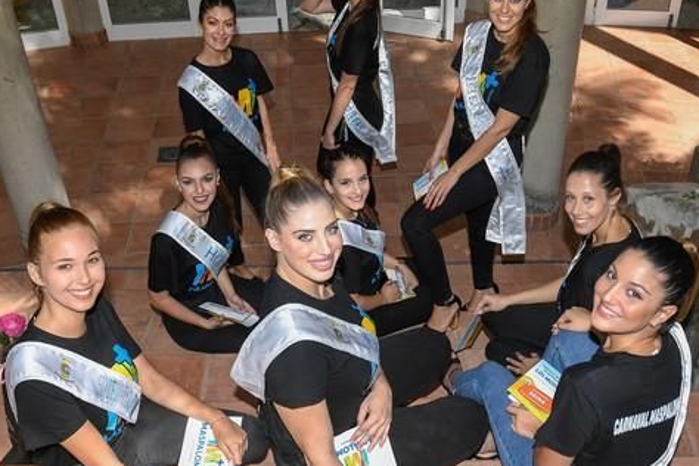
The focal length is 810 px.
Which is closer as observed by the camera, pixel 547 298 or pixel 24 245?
pixel 547 298

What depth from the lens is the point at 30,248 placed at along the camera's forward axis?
2.41m

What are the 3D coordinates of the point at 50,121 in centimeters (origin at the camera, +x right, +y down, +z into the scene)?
(-225, -84, 628)

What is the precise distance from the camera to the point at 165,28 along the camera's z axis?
7516 millimetres

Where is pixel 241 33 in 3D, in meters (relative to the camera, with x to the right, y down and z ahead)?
(-0.99, -1.83, 7.52)

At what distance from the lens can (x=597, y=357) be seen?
7.35 ft

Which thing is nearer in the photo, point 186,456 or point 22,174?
point 186,456

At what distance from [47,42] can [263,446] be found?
5693mm

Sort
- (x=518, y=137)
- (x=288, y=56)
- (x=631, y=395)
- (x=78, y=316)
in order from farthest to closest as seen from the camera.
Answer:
1. (x=288, y=56)
2. (x=518, y=137)
3. (x=78, y=316)
4. (x=631, y=395)

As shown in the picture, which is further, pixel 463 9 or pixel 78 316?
pixel 463 9

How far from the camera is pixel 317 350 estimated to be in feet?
7.65

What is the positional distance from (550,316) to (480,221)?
2.38 feet

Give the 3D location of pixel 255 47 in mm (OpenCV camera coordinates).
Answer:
(-825, -1640, 7271)

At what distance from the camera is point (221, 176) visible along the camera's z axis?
4272mm

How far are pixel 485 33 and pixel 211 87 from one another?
1336mm

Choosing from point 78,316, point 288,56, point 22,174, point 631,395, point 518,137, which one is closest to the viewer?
point 631,395

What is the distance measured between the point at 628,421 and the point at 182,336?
214 cm

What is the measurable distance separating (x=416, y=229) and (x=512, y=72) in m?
0.79

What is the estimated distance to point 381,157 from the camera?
4.44 meters

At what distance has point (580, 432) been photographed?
6.91ft

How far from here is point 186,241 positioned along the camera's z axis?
348 centimetres

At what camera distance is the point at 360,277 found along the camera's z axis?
346 cm

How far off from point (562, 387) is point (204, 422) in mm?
1281
